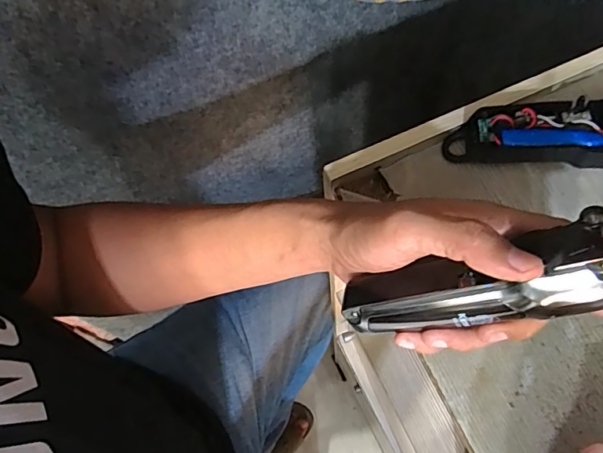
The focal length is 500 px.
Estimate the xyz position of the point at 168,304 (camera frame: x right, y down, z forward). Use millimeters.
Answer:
(-107, 64, 406)

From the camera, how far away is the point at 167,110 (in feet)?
1.953

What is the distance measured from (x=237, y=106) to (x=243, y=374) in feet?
1.092

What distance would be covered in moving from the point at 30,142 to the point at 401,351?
0.463 meters

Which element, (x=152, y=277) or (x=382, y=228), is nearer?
(x=382, y=228)

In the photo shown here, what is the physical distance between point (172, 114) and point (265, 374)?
0.339 metres

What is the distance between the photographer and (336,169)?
0.352 metres

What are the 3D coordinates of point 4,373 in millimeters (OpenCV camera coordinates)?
(-148, 74, 252)

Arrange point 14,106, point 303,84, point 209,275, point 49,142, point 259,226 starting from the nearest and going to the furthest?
point 259,226, point 209,275, point 14,106, point 49,142, point 303,84

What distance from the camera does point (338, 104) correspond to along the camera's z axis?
0.733 m

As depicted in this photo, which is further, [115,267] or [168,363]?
[168,363]

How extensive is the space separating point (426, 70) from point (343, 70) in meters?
0.124

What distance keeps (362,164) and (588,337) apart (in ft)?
0.621

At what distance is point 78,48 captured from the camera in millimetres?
481

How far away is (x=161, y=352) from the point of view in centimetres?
61.2

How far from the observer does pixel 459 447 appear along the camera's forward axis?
1.735 feet

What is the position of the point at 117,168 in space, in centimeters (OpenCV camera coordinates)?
(-22.2, -6.8, 63.0)

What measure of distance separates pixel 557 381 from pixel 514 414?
0.036m

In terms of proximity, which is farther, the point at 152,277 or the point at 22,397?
the point at 152,277

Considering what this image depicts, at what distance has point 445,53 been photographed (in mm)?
699

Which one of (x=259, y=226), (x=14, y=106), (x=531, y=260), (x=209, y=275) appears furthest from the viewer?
(x=14, y=106)

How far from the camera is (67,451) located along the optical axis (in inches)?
10.52

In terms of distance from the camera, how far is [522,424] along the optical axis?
0.936 ft
